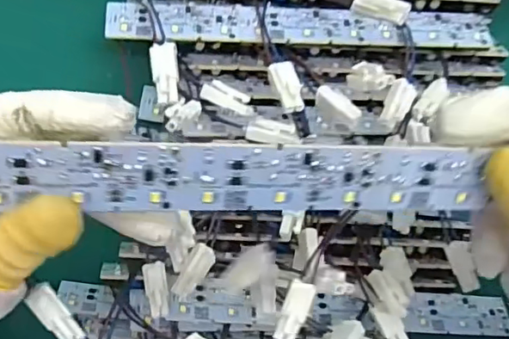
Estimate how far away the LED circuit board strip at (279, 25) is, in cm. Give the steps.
Opposite edges: (105, 20), (490, 30)
True size ≈ 19.2 cm
Apparent size = √((490 - 105)² + (30 - 20)²) = 385 px
Focal length ≈ 550 px
Distance = focal length × true size / apparent size = 550 × 19.2 / 385 = 27.4 cm
